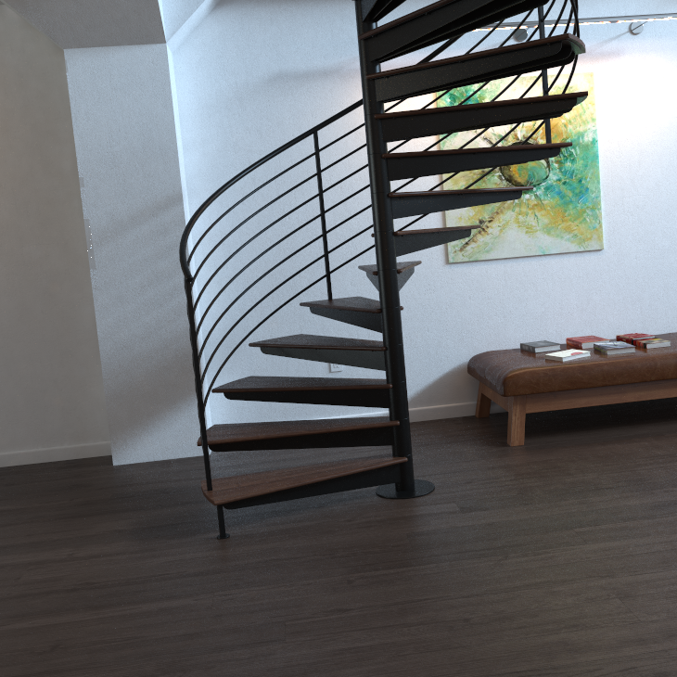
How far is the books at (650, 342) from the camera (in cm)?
520.9
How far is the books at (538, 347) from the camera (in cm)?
543.6
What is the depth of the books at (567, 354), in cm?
504.0
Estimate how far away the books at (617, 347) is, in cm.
512.3
